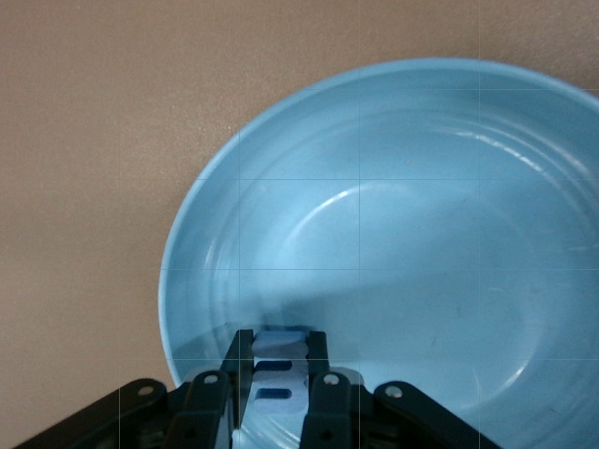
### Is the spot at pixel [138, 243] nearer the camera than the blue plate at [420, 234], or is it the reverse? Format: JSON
{"result": "blue plate at [420, 234]"}

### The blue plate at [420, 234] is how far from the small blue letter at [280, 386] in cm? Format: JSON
{"result_cm": 8.5}

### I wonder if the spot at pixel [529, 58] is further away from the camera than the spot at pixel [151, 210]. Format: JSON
{"result": false}

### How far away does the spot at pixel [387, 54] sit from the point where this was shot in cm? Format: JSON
{"result_cm": 13.6}

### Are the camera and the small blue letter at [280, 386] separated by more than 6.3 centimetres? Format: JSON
{"result": true}

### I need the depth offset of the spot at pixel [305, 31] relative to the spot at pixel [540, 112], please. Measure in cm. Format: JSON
{"result_cm": 2.1}

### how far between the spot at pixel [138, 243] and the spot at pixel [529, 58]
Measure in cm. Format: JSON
{"result_cm": 17.8}

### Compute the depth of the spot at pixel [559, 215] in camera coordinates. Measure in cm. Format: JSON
{"result_cm": 13.7}

